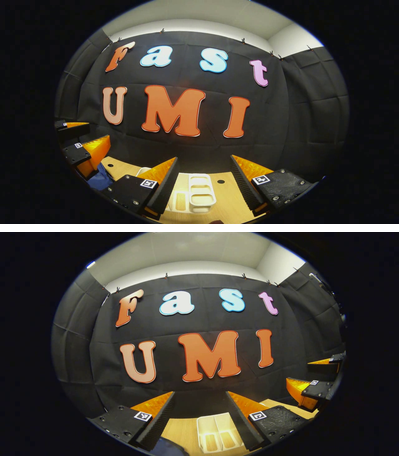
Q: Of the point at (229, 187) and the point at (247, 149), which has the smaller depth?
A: The point at (229, 187).
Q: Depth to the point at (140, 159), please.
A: 586mm.
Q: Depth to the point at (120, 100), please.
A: 522mm.
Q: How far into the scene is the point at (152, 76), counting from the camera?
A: 537mm.
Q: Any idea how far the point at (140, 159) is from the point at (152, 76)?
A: 666mm.
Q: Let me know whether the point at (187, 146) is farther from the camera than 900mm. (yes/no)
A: No.
